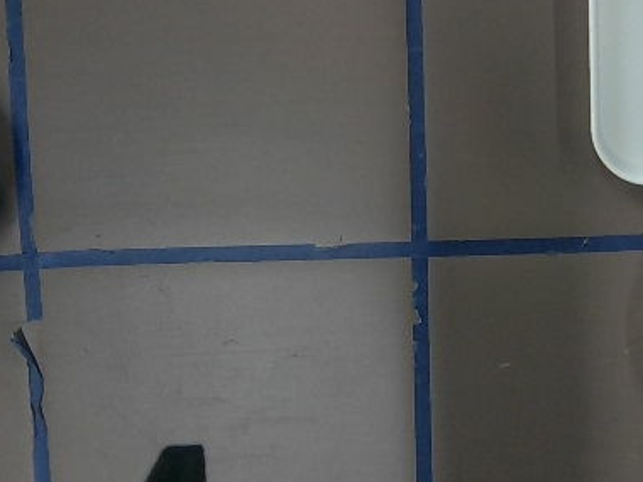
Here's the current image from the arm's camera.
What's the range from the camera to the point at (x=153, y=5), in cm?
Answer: 47.3 cm or so.
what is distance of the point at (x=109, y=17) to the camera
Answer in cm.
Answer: It's about 47.7 cm away.
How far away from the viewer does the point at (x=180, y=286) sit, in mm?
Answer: It's 498 mm away.
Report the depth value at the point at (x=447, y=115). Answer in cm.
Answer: I'd estimate 46.7 cm.
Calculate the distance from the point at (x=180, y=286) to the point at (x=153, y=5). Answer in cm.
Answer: About 17.3 cm, straight-line.
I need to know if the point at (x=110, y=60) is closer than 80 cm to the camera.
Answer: yes
